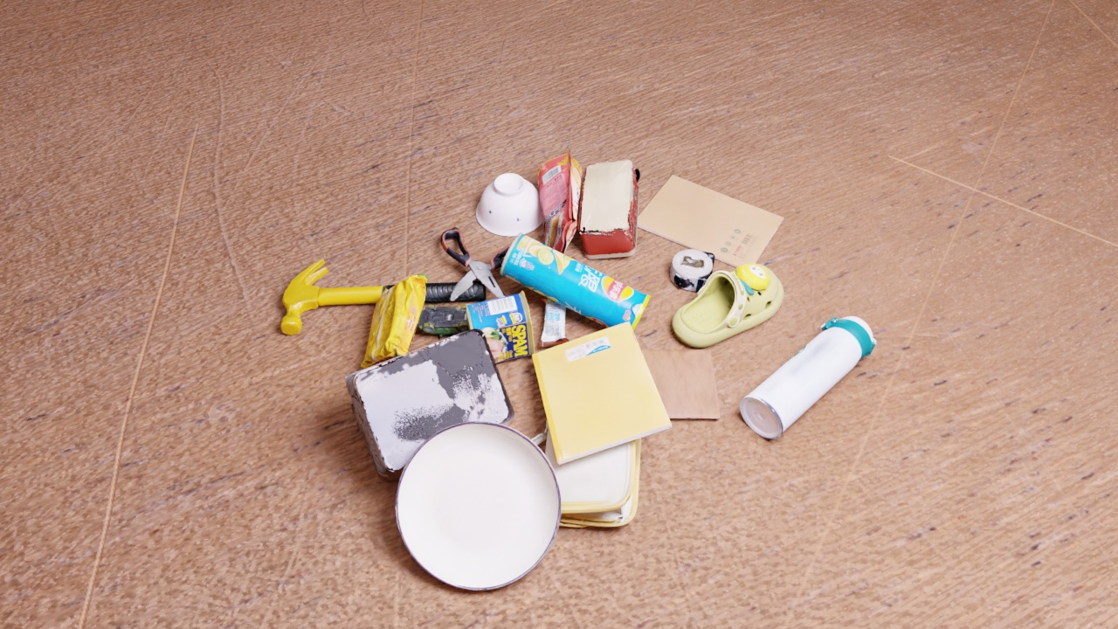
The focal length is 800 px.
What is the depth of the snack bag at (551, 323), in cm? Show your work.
Edge pixels: (548, 298), (548, 347)
Actual span across the line of sight ≈ 7.1 cm
Apparent span = 347 - 298 = 49 px
Distance from the camera = focal length * actual span / apparent span = 800 * 7.1 / 49 = 115.9 cm
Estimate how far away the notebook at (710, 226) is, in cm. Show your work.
Edge pixels: (651, 200), (767, 245)
Actual span across the line of sight ≈ 20.6 cm
Apparent span = sqrt((767 - 651)^2 + (245 - 200)^2) = 124 px
Distance from the camera = focal length * actual span / apparent span = 800 * 20.6 / 124 = 132.9 cm
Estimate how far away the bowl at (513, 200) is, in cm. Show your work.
Edge pixels: (475, 211), (540, 211)
Actual span across the line of sight ≈ 10.7 cm
Apparent span = 540 - 475 = 65 px
Distance from the camera = focal length * actual span / apparent span = 800 * 10.7 / 65 = 131.7 cm
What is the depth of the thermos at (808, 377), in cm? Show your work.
Edge pixels: (749, 428), (867, 323)
Actual span across the line of sight ≈ 21.4 cm
Apparent span = sqrt((867 - 749)^2 + (428 - 323)^2) = 158 px
Distance from the camera = focal length * actual span / apparent span = 800 * 21.4 / 158 = 108.4 cm
